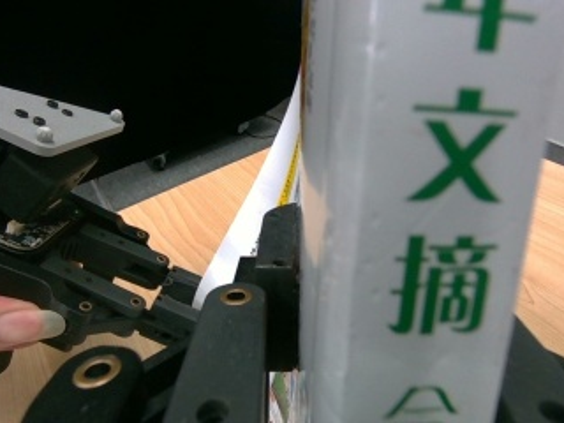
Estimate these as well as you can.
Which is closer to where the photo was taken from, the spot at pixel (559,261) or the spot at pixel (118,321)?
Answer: the spot at pixel (118,321)
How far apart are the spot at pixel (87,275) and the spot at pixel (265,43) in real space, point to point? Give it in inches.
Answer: 55.4 inches
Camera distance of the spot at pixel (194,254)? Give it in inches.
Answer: 13.5 inches
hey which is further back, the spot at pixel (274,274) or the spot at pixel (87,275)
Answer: the spot at pixel (87,275)
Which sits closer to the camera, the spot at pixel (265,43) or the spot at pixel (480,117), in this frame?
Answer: the spot at pixel (480,117)
